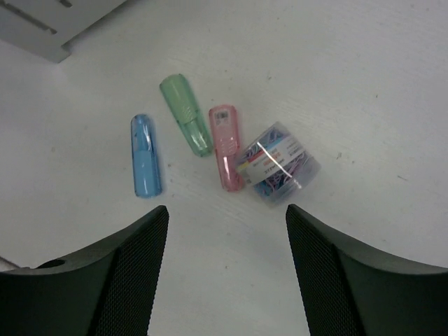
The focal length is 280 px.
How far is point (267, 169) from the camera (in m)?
0.218
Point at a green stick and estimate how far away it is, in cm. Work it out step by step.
Location: (186, 114)
Endpoints: (169, 75), (208, 154)
Size in pixels = sqrt((208 - 169)^2 + (154 - 75)^2) = 88 px
Physical size: about 8.5 cm
Depth = focal length * physical size / size in pixels = 280 * 8.5 / 88 = 27.0 cm
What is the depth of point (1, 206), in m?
0.315
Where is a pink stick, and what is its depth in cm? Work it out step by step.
Location: (227, 147)
Endpoints: (221, 105), (231, 191)
Size in pixels = sqrt((231 - 221)^2 + (191 - 105)^2) = 87 px
Physical size: about 8.4 cm
Depth = focal length * physical size / size in pixels = 280 * 8.4 / 87 = 27.0 cm
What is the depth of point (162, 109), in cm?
28.2
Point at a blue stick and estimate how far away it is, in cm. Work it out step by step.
Location: (145, 165)
Endpoints: (139, 114), (149, 197)
Size in pixels = sqrt((149 - 139)^2 + (197 - 114)^2) = 84 px
Physical size: about 8.5 cm
Depth = focal length * physical size / size in pixels = 280 * 8.5 / 84 = 28.3 cm
